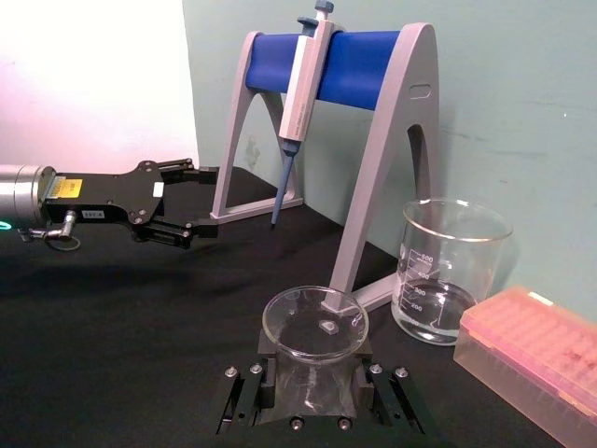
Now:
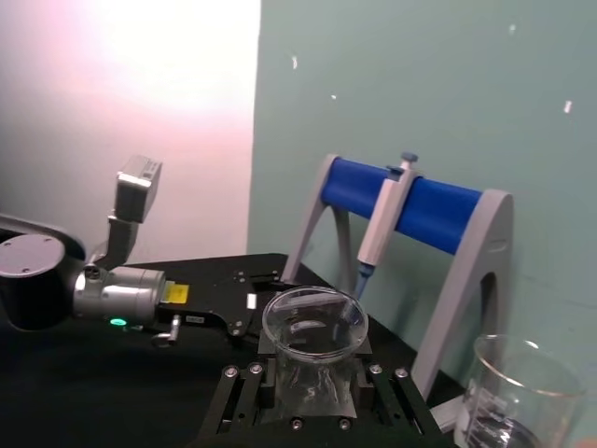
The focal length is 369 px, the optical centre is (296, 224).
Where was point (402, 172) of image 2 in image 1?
[317, 24]
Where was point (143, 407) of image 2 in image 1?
[63, 316]
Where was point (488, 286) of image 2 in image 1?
[417, 143]
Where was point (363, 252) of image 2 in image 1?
[283, 127]
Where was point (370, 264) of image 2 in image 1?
[293, 139]
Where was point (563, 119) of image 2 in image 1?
out of view
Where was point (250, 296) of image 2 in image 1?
[157, 184]
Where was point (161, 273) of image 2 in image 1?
[44, 166]
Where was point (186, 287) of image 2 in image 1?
[79, 181]
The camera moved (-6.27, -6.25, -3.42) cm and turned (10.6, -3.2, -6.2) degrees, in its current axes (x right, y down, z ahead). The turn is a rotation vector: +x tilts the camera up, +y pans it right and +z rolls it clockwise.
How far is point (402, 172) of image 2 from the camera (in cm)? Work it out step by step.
Same point in image 1: (317, 24)
Lens distortion: small
Corrected for the turn = (317, 24) rotated by (-10.6, 3.2, 6.2) degrees = (352, 108)
Shift in y = 108 - 172 = -64 px
Pixels from centre = 108 - 224 = -116 px
Depth = (focal length × move down - pixels from centre × move ahead) / shift = (369 × (-6.25) - (-116) × (-3.42)) / (-64) = (-2306.25 - 396.72) / (-64) = -2702.97 / (-64) = 42.2 cm
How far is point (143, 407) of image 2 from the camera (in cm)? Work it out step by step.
Same point in image 1: (63, 316)
Lens distortion: small
Corrected for the turn = (63, 316) rotated by (-10.6, 3.2, 6.2) degrees = (66, 362)
Shift in x = 66 - 143 = -77 px
Pixels from centre = 66 - 296 = -230 px
Depth = (focal length × move right - pixels from centre × move ahead) / shift = (369 × (-6.27) - (-230) × (-3.42)) / (-77) = (-2313.63 - 786.6) / (-77) = -3100.23 / (-77) = 40.3 cm
